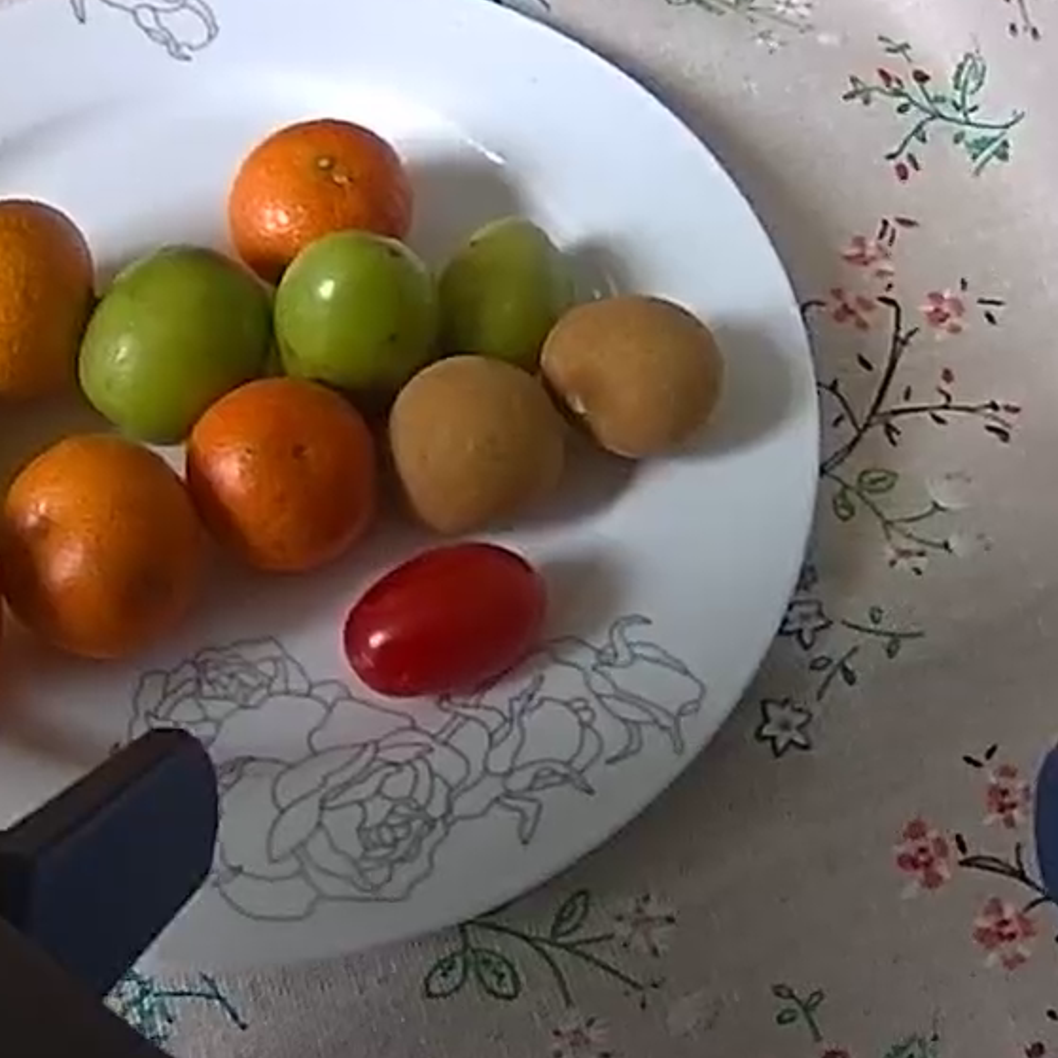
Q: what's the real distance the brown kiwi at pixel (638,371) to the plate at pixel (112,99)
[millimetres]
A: 127 mm
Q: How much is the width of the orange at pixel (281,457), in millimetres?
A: 28 mm
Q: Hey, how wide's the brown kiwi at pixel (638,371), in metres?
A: 0.028 m
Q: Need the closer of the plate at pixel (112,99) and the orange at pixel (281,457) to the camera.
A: the orange
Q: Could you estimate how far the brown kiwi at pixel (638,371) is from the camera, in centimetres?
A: 22.2 cm
